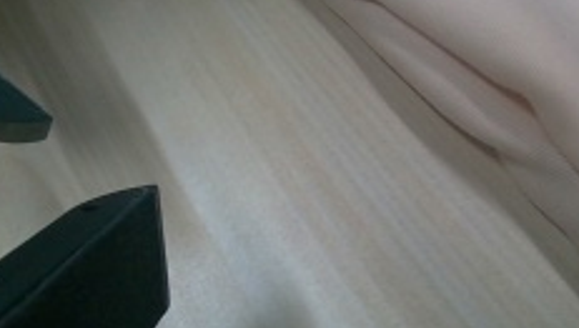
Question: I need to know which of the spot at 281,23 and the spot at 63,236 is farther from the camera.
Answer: the spot at 281,23

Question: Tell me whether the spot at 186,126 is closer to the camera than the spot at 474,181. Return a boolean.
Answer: false

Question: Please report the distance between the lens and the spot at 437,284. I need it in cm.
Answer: 10.5 centimetres

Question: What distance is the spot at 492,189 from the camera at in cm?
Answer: 11.1 centimetres

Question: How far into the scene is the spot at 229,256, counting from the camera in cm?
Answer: 12.2 centimetres

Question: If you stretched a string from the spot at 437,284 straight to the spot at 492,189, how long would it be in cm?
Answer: 2.4 centimetres

